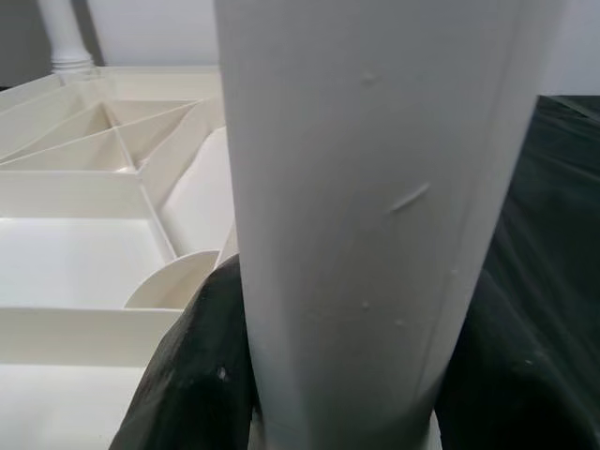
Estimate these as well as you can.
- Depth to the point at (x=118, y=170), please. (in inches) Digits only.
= 12.5
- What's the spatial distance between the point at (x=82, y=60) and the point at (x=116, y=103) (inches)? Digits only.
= 3.3
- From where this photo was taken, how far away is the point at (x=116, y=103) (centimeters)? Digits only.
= 45.8
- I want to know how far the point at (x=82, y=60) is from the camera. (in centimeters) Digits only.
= 47.9
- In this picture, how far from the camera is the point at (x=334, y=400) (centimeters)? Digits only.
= 5.8
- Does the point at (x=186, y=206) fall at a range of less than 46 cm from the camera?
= yes
